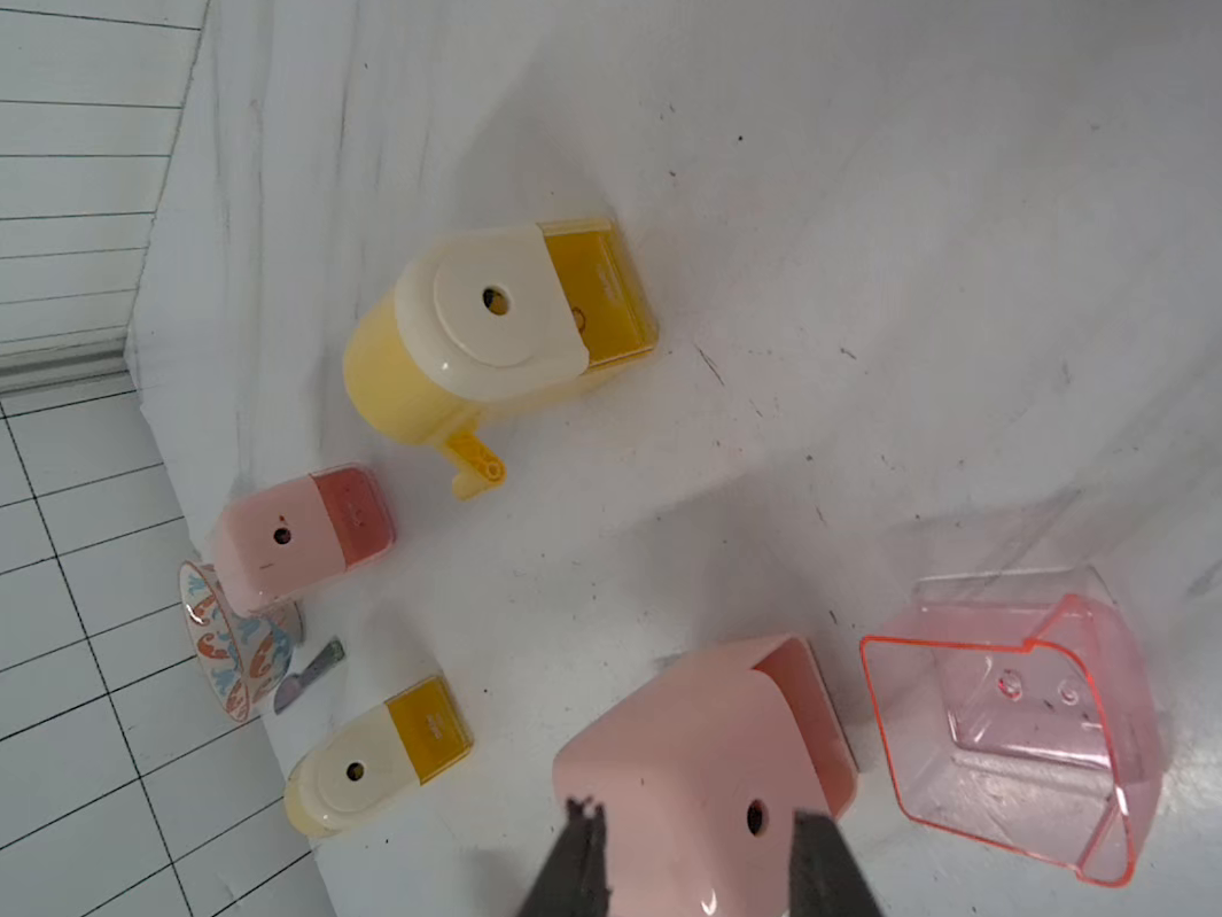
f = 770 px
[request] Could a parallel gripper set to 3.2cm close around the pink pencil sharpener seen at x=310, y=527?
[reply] No.
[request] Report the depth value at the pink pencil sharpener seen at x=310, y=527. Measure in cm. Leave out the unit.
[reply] 41.9
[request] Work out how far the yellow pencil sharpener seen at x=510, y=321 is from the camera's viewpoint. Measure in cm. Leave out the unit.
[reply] 22.7
